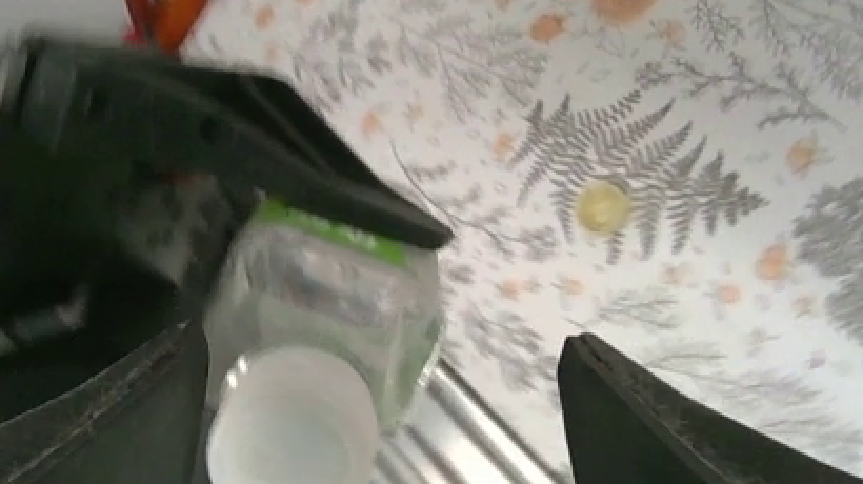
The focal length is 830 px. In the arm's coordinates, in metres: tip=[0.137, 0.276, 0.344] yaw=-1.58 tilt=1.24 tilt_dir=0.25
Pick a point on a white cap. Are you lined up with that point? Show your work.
White cap: at (293, 464)
Going straight down, the gripper lands at: (795, 434)
Gap right in the picture ≈ -0.022 m
Gap up in the picture ≈ -0.021 m
Picture right, in the arm's axes = (cos(yaw), sin(yaw)) = (cos(-1.58), sin(-1.58)) = (-0.009, -1.000)
Picture up, in the arm's axes = (-sin(yaw), cos(yaw)) = (1.000, -0.009)
Move = gap right × picture right + gap up × picture up = -0.022 × (-0.009, -1.000) + (-0.021) × (1.000, -0.009) = (-0.021, 0.022) m
Target = tip + move = (0.137, 0.276) + (-0.021, 0.022) = (0.116, 0.298) m
Length of the move = √((-0.021)² + 0.022²) = 0.030 m
Lined up (within 0.02 m)? 0.030 ≥ 0.02, so no
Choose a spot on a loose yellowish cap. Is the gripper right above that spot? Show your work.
Loose yellowish cap: at (603, 207)
Going straight down, the gripper lands at: (795, 434)
Gap right in the picture ≈ -0.089 m
Gap up in the picture ≈ 0.133 m
Picture right, in the arm's axes = (cos(yaw), sin(yaw)) = (cos(-1.58), sin(-1.58)) = (-0.009, -1.000)
Picture up, in the arm's axes = (-sin(yaw), cos(yaw)) = (1.000, -0.009)
Move = gap right × picture right + gap up × picture up = -0.089 × (-0.009, -1.000) + 0.133 × (1.000, -0.009) = (0.134, 0.088) m
Target = tip + move = (0.137, 0.276) + (0.134, 0.088) = (0.271, 0.364) m
Length of the move = √(0.134² + 0.088²) = 0.160 m
Lined up (within 0.02 m)? 0.160 ≥ 0.02, so no
